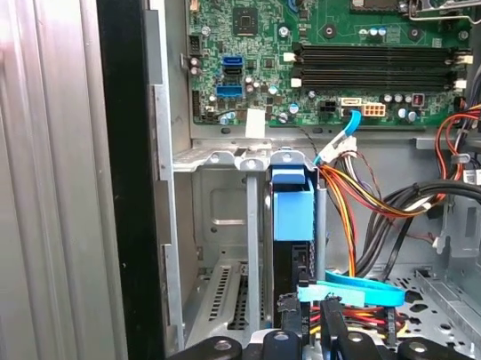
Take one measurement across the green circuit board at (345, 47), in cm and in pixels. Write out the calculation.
Physical span ~ 24.4 cm
Opposite edges: (189, 47), (468, 47)
Span in the image = 468 - 189 = 279 px
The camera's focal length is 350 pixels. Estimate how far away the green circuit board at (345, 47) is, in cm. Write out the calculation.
Distance = focal length * physical span / span in the image = 350 * 24.4 / 279 = 30.6 cm
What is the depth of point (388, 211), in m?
0.274
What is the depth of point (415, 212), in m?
0.285
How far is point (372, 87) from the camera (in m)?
0.311
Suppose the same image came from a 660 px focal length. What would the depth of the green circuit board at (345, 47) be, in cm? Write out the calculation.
Distance = focal length * physical span / span in the image = 660 * 24.4 / 279 = 57.7 cm
